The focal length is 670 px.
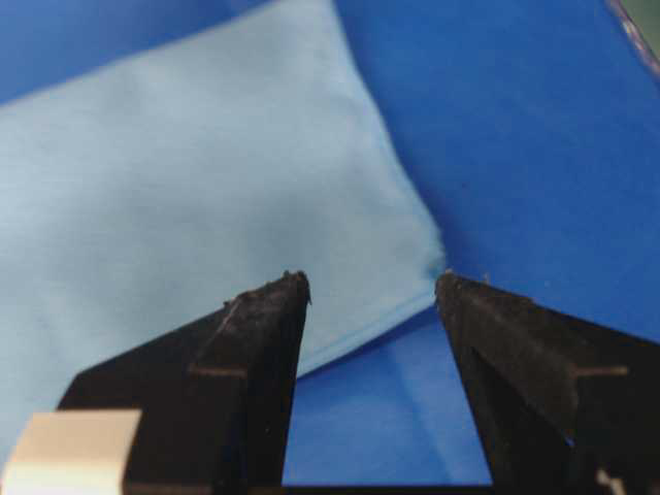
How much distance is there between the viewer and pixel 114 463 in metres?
0.076

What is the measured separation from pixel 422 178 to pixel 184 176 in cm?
9.5

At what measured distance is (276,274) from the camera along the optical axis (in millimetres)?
255

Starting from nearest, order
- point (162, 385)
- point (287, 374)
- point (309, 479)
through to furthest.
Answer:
point (162, 385), point (287, 374), point (309, 479)

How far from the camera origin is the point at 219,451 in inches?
2.99

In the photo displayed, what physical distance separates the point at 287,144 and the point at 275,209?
28 millimetres

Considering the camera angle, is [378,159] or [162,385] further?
[378,159]

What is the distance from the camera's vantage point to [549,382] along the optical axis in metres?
0.096

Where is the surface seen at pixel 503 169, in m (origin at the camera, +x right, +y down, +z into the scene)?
(0.073, -0.036, 0.276)

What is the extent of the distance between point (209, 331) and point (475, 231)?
0.184 meters

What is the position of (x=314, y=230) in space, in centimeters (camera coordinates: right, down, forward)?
(-0.5, -1.0, 26.1)

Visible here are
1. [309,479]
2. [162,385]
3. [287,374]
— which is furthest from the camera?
[309,479]

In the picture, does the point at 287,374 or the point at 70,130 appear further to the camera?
the point at 70,130

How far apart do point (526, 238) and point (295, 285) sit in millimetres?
162

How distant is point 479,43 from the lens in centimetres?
29.4

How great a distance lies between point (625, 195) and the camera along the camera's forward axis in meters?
0.276

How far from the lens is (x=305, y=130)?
27.3 centimetres

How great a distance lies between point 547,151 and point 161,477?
24.2 cm

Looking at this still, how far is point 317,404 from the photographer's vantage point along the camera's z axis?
0.803ft

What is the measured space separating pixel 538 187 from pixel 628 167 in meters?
0.041

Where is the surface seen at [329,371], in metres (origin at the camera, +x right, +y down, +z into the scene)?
(0.001, 0.043, 0.249)

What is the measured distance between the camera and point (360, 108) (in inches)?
10.88
